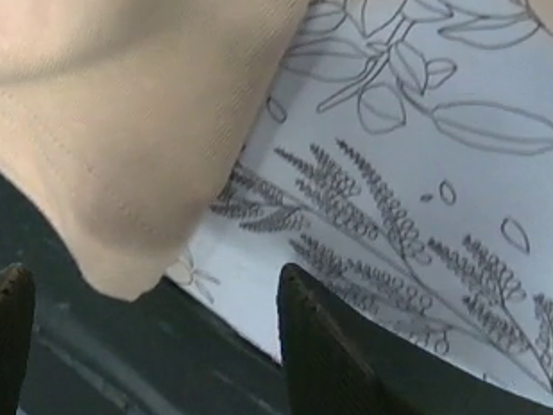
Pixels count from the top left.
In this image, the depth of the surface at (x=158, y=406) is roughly 8.4 inches.
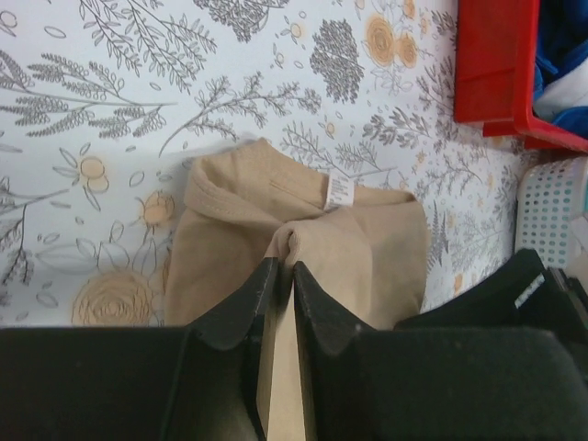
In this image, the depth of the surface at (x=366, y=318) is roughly 10.3 inches.
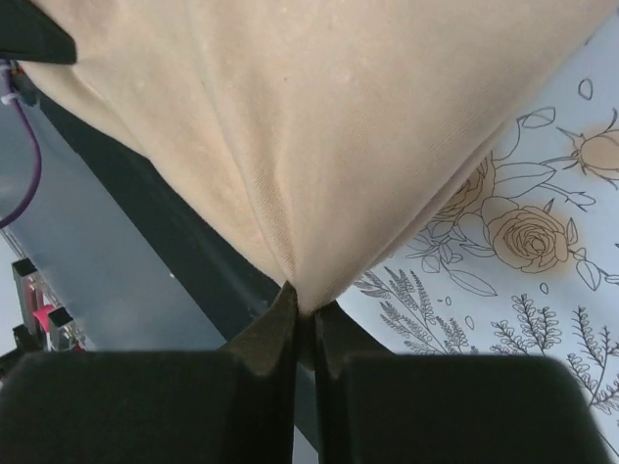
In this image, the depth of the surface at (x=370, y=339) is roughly 3.3 inches.
